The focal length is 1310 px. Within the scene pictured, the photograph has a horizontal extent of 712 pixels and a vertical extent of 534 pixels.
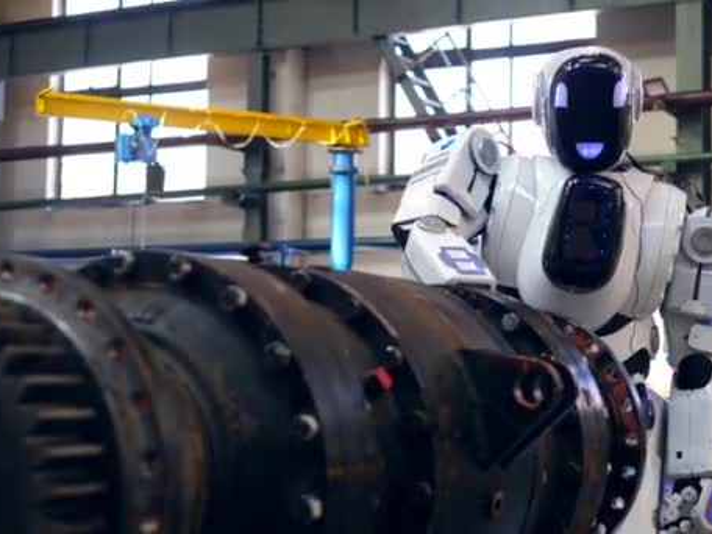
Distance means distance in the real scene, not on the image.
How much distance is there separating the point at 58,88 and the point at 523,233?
1191 cm

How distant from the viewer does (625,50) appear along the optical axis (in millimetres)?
11337

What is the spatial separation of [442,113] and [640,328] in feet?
28.1

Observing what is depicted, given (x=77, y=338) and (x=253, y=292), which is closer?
(x=77, y=338)

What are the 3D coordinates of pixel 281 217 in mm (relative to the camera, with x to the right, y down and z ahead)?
(-725, -481, 12776)

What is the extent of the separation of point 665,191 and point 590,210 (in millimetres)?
438

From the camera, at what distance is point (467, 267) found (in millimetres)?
2879

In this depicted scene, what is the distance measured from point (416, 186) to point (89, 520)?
8.57 ft

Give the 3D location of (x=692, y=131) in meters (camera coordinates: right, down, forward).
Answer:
(2.67, -1.07, 10.46)

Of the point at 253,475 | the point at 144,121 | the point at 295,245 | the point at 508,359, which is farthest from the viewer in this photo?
the point at 295,245

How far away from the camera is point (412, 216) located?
3364 millimetres

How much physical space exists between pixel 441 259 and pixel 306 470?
1.76 m

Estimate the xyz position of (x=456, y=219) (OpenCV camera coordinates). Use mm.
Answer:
(258, -122, 3360)

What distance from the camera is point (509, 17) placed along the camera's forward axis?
36.2 feet

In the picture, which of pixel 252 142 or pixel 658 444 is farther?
pixel 252 142

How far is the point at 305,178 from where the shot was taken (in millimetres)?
12687

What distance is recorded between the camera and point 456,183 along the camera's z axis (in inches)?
134

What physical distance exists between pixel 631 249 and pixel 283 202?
9648 millimetres

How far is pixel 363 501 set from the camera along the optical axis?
118 cm

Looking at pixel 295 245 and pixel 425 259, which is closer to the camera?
pixel 425 259

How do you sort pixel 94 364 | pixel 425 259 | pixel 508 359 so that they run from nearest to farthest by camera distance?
1. pixel 94 364
2. pixel 508 359
3. pixel 425 259

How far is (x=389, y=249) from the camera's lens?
12065 mm

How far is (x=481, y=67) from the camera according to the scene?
1208 cm
